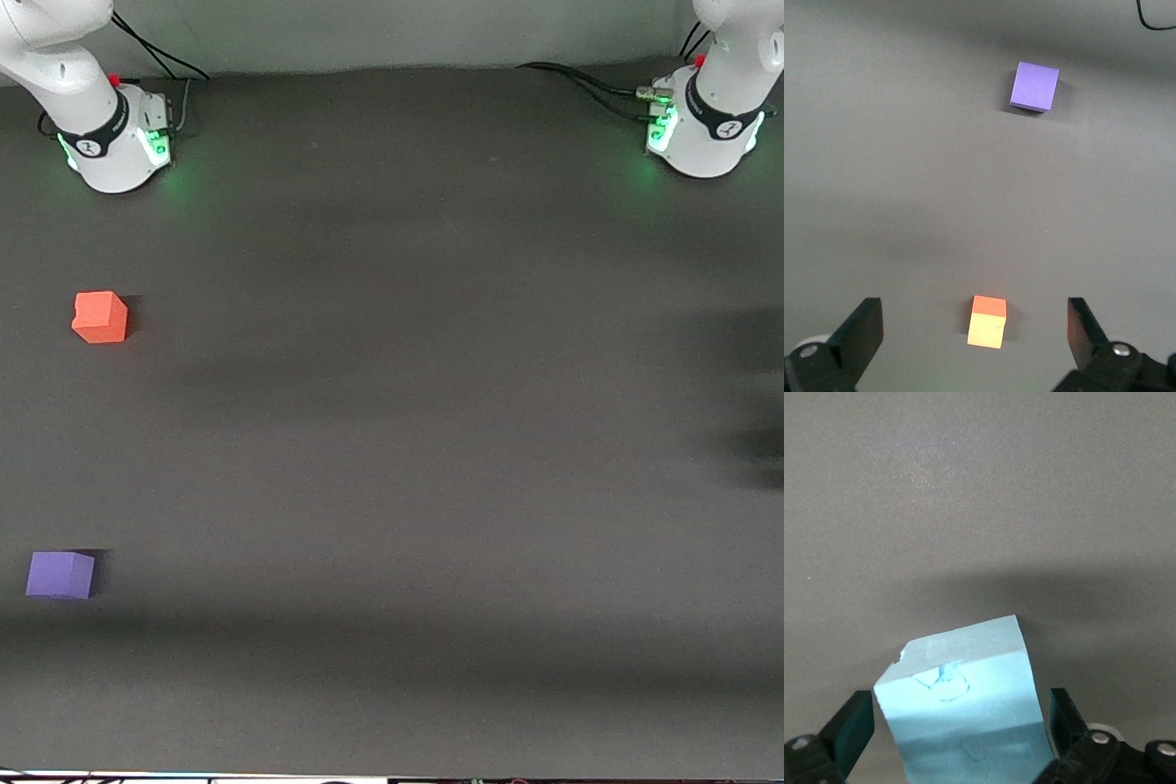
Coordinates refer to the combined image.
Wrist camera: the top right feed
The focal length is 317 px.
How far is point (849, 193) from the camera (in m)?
0.574
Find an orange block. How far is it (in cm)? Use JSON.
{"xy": [987, 322], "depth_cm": 55.2}
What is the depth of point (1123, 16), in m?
0.512
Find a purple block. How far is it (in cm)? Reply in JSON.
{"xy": [1035, 86], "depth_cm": 48.3}
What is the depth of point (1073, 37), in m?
0.519
